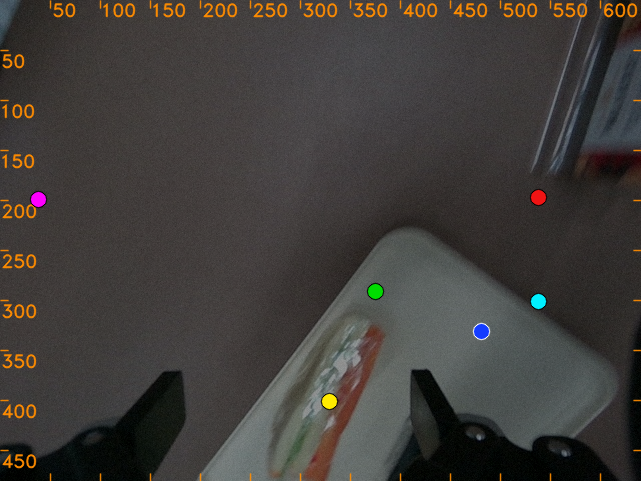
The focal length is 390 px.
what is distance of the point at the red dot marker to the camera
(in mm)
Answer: 334
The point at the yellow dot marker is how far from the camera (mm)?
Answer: 339
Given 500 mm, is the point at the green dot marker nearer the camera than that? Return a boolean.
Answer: True
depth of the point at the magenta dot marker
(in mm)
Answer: 370
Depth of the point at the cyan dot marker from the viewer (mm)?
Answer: 353
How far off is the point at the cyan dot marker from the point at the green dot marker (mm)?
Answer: 150
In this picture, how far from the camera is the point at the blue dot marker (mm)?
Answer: 361
